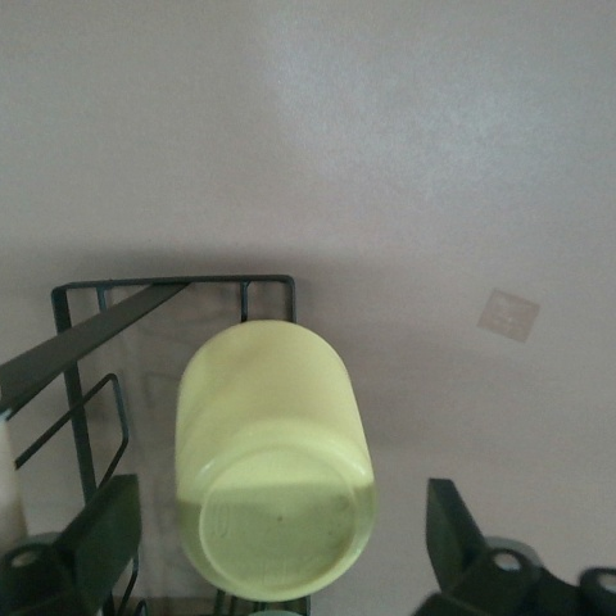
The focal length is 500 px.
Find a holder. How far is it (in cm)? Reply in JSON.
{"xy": [164, 289], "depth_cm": 26.3}
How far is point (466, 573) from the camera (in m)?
0.105
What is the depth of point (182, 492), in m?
0.142
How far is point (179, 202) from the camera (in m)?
0.267
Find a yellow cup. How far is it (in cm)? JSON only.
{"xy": [272, 474], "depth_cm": 13.8}
